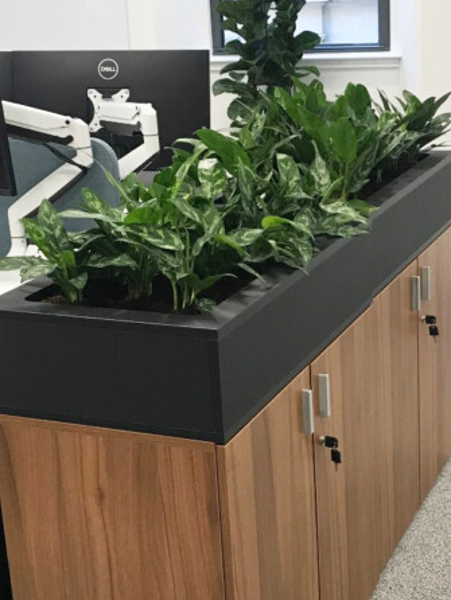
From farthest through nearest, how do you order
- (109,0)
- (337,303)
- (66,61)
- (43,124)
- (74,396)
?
(109,0) → (66,61) → (43,124) → (337,303) → (74,396)

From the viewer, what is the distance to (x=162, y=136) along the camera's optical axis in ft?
9.69

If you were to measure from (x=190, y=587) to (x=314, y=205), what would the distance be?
692 mm

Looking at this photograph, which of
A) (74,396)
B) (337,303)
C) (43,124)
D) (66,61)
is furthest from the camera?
(66,61)

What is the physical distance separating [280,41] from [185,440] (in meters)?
2.91

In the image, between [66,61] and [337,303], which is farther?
[66,61]

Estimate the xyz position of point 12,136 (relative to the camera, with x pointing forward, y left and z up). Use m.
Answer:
(2.58, 0.47, 0.36)

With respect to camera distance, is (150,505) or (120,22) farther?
(120,22)

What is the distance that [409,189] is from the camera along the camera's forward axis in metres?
2.51

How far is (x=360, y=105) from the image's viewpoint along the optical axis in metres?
2.40

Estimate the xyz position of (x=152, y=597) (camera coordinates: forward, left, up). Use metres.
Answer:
(1.81, 0.11, -0.47)

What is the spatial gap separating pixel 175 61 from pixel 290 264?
48.0 inches

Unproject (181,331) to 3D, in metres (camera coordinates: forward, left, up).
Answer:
(1.63, 0.06, -0.04)

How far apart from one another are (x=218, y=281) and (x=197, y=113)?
3.78 ft

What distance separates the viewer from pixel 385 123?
8.40ft

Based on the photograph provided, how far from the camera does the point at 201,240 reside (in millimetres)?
1744

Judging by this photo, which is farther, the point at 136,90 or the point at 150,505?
the point at 136,90

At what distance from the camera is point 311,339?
6.47 ft

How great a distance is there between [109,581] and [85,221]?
41.1 inches

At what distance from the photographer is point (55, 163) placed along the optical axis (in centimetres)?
265

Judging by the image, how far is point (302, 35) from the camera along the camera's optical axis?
14.3 ft

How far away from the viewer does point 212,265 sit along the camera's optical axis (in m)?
1.83

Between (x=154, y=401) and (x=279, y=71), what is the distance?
291 centimetres
